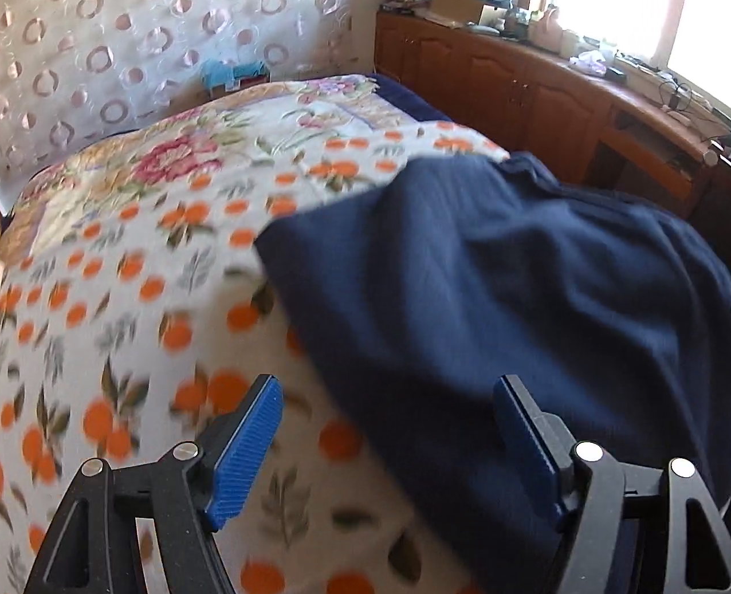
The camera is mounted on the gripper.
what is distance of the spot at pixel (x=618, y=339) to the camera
127 millimetres.
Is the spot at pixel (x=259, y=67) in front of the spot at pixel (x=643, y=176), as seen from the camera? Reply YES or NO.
NO.
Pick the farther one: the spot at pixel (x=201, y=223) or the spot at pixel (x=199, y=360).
The spot at pixel (x=201, y=223).
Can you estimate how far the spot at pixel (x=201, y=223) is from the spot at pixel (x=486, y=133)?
1509 millimetres.
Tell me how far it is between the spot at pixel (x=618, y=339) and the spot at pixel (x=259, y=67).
1954 millimetres.
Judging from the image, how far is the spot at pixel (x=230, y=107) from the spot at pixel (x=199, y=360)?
1138 millimetres.
